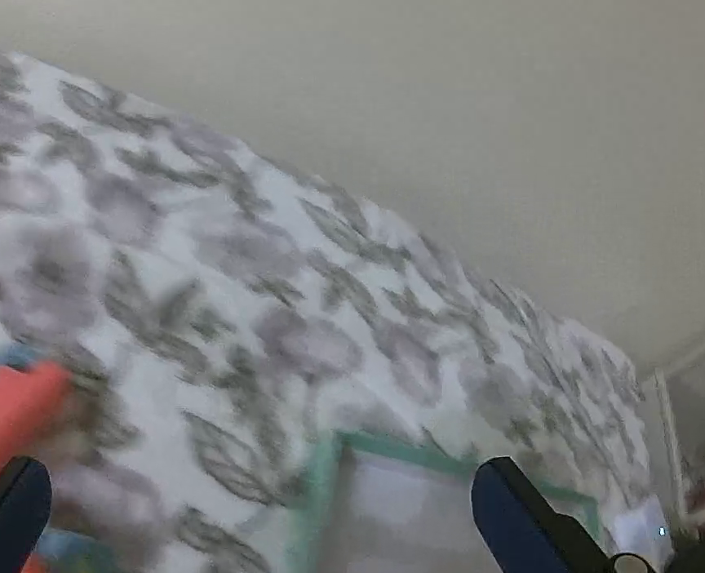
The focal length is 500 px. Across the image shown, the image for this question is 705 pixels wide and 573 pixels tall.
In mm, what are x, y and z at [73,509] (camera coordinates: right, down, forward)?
(-119, 98, 178)

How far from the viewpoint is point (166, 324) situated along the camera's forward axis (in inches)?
10.07

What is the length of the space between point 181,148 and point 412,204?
19.8cm

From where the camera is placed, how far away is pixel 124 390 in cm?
22.4

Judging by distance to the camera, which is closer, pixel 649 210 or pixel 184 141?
pixel 184 141

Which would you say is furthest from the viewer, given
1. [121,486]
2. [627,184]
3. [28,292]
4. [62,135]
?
[627,184]

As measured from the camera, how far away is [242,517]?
0.219 meters

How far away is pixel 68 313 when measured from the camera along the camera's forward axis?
22.9cm

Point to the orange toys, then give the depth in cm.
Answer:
[16,401], 16.8 cm

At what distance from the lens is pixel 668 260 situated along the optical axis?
1.465 ft

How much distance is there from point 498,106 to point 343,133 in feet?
0.414

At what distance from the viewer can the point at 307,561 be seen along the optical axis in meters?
0.199

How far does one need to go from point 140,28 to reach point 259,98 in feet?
0.363

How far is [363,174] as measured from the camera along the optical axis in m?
0.412

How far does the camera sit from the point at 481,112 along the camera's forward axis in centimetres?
37.0

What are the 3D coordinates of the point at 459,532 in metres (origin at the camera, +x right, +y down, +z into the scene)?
(0.070, 0.145, 0.273)

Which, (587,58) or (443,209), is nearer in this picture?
(587,58)

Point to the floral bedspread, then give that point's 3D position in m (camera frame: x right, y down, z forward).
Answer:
[96,214], at (-0.152, -0.046, 0.273)

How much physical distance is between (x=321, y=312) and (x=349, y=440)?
96 mm
